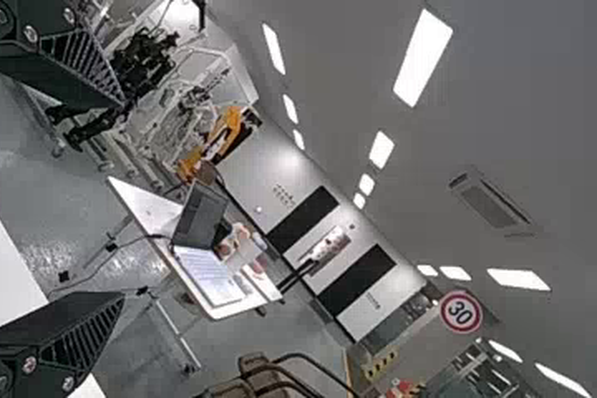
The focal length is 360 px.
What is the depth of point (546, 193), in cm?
295.3
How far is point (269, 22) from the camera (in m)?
5.164
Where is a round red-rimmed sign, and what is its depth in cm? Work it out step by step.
Location: (460, 309)
Edges: (461, 291), (461, 332)
Apparent span = 332 - 291 = 41 px
True span ~ 47.4 cm
Depth = focal length * true span / apparent span = 360 * 47.4 / 41 = 416.2 cm
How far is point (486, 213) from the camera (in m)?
3.860
